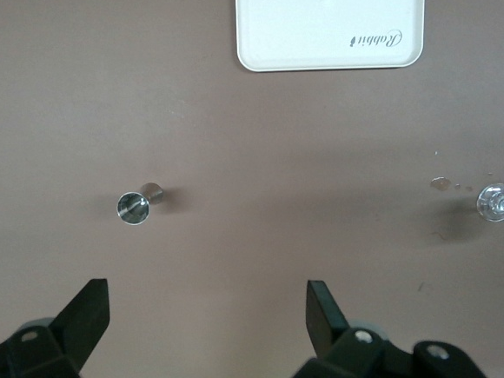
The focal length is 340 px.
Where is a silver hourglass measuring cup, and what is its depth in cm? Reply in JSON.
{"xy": [134, 204], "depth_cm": 48.8}
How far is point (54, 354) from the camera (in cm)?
9.7
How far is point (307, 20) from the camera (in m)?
0.556
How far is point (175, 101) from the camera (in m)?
0.576
